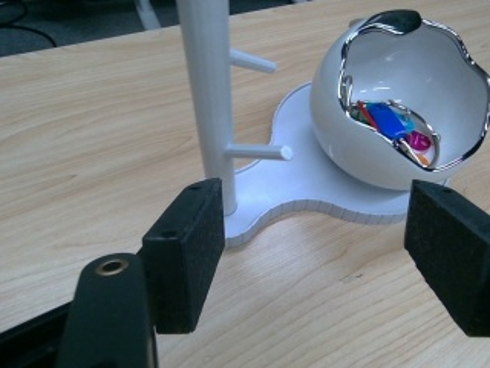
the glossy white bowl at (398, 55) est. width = 121 mm.
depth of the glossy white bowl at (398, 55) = 282 mm.
